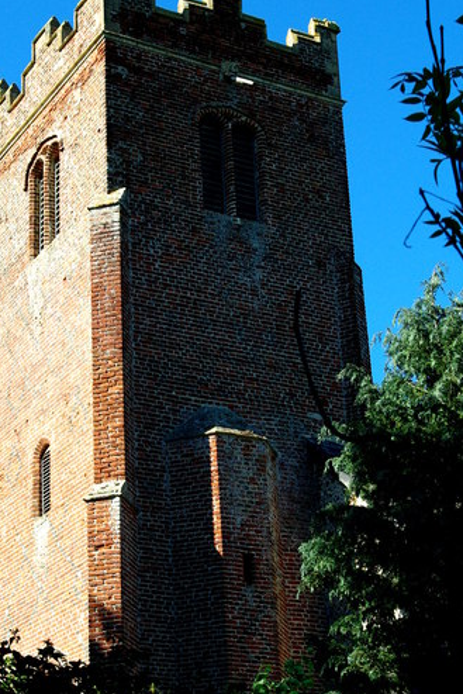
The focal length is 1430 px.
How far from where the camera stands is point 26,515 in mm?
22507

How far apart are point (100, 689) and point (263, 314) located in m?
11.2

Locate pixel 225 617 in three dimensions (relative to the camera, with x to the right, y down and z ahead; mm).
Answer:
(-77, 3708, 19616)

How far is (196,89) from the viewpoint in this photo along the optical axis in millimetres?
23974

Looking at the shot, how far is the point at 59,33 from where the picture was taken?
24764 millimetres

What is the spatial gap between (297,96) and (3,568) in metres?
9.62

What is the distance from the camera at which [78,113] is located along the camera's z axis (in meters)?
23.8

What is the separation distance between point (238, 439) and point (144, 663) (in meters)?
3.64

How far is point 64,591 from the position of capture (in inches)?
808

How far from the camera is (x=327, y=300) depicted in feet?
78.4

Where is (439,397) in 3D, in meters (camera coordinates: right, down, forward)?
(2.70, 0.66, 18.58)

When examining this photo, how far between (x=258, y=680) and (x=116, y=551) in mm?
2740

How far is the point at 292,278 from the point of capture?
23656 millimetres

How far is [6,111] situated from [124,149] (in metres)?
4.65

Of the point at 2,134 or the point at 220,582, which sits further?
the point at 2,134

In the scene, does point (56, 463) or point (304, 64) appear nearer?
point (56, 463)

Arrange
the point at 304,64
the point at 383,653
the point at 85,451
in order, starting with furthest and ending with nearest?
1. the point at 304,64
2. the point at 85,451
3. the point at 383,653

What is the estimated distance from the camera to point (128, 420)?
20748mm

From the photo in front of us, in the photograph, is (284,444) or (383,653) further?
(284,444)

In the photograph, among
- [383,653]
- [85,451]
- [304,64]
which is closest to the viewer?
[383,653]

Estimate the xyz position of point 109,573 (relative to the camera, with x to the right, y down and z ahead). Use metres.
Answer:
(-1.66, 3.07, 19.35)

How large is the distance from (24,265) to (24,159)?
6.80ft

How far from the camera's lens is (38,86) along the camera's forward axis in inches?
1000
